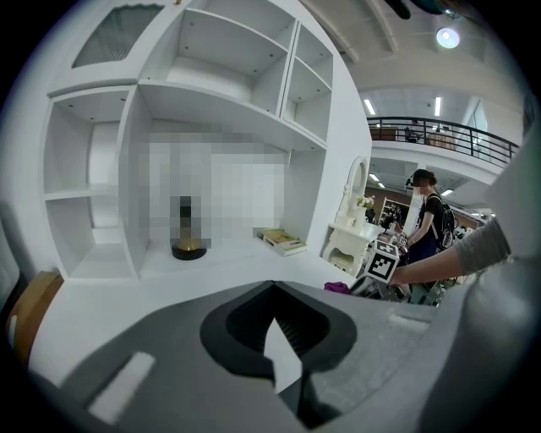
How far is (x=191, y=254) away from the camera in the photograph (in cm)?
38.7

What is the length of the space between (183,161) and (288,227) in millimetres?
623

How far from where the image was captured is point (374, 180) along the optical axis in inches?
165.19

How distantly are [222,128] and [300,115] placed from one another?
0.442m

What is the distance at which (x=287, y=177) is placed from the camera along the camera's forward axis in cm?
73.6

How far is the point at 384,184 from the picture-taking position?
4.314 metres

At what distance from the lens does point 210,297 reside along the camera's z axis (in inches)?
2.82

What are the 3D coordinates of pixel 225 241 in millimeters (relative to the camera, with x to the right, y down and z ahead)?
(-227, 112, 585)

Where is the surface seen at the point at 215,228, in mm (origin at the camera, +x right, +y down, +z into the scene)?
(-275, 52, 589)

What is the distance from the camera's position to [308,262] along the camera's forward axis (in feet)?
1.757

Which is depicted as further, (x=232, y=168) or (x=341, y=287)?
(x=232, y=168)

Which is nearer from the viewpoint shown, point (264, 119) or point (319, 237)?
point (264, 119)

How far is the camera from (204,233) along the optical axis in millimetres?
560

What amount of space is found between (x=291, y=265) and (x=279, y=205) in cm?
40.2

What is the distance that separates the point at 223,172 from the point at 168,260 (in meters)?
0.415

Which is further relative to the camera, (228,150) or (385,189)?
(385,189)

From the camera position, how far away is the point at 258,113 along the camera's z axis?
0.316 meters

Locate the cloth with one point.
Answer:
(338, 288)
